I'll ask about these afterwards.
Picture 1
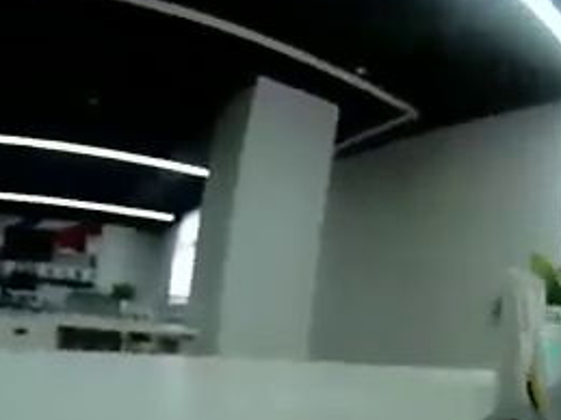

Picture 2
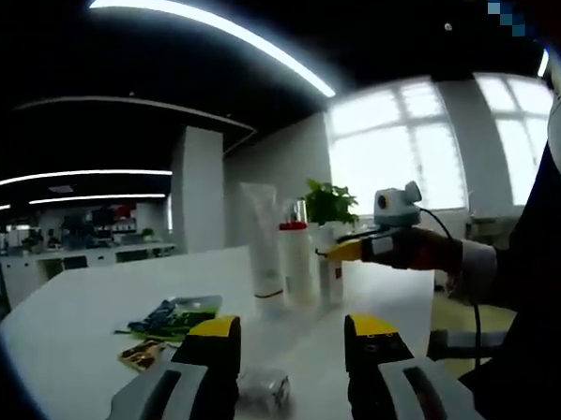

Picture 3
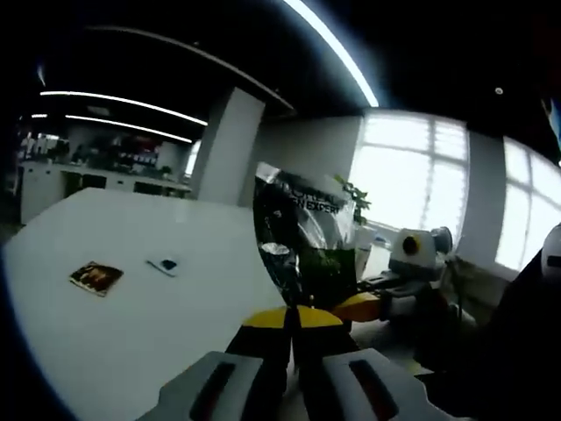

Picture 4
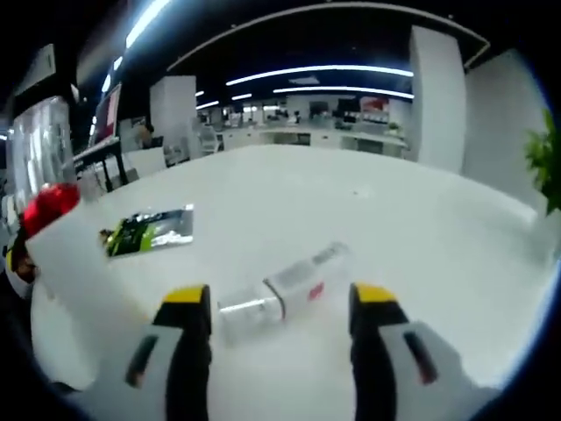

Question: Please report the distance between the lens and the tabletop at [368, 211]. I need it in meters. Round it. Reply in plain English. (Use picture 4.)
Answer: Maybe 0.3 m.

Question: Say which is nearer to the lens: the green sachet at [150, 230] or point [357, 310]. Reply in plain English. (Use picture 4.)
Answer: Point [357, 310], by the look of it.

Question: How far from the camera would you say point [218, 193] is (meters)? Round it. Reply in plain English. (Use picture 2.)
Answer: 3.1 m.

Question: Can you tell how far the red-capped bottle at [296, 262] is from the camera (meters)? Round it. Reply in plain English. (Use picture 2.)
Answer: Somewhere near 0.3 m.

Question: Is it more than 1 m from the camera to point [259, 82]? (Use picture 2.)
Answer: Yes

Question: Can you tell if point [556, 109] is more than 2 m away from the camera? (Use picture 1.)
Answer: Yes

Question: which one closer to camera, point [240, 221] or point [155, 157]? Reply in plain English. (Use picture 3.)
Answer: Point [240, 221] is nearer.

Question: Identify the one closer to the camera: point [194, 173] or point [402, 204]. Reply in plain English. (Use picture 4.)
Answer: The nearer one is point [402, 204].

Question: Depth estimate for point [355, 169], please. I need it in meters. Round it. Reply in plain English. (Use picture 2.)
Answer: 2.5 m from the camera.

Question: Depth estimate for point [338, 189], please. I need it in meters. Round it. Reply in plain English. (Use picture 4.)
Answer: Approximately 0.4 m.

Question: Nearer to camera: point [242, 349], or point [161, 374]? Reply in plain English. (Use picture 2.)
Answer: Point [161, 374] is nearer.

